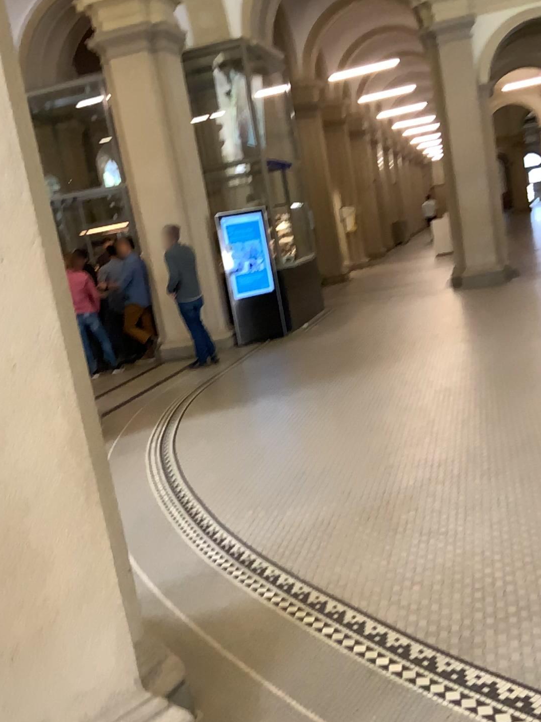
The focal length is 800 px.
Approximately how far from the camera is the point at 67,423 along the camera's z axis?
6.88 ft

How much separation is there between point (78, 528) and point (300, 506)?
230 centimetres

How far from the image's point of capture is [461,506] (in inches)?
152

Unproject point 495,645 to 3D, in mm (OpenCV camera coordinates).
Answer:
(743, 938, 2611)

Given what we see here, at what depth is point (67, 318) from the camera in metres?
2.15

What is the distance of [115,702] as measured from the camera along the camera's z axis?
218 centimetres

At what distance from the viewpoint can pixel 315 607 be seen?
310 cm

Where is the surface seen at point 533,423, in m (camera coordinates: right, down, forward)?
(1.61, 0.38, 4.87)

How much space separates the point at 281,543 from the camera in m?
3.81

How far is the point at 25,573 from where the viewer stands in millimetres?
1995

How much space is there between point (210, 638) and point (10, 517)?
52.0 inches

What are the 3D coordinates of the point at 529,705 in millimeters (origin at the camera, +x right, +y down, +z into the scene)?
(746, 992, 2272)

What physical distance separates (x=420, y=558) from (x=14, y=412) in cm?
201

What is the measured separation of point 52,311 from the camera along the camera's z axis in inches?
81.3

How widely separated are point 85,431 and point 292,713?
110cm

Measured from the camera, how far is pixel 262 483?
4.73m
